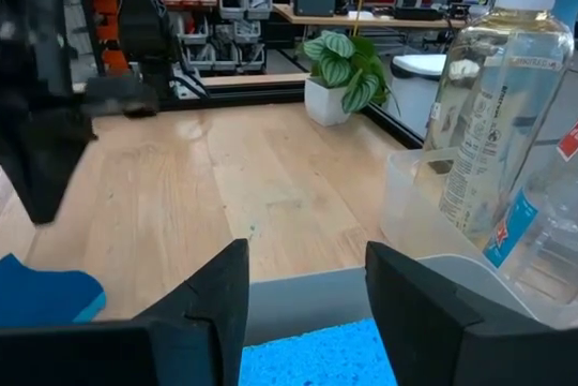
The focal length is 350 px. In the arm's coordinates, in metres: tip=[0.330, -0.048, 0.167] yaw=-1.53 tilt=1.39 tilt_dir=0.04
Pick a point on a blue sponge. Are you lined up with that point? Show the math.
Blue sponge: at (17, 296)
Going straight down, the gripper lands: below the image
Error right in the image: about -0.217 m
Error up in the image: about 0.111 m
Image right, in the arm's axes = (cos(yaw), sin(yaw)) = (cos(-1.53), sin(-1.53)) = (0.041, -0.999)
Image up, in the arm's axes = (-sin(yaw), cos(yaw)) = (0.999, 0.041)
Move = error right * image right + error up * image up = -0.217 * (0.041, -0.999) + 0.111 * (0.999, 0.041) = (0.102, 0.221) m
Goal = tip + move = (0.330, -0.048) + (0.102, 0.221) = (0.432, 0.173) m
Length of the move = sqrt(0.102^2 + 0.221^2) = 0.243 m
Lined up (within 0.02 m)? 0.243 >= 0.02, so no
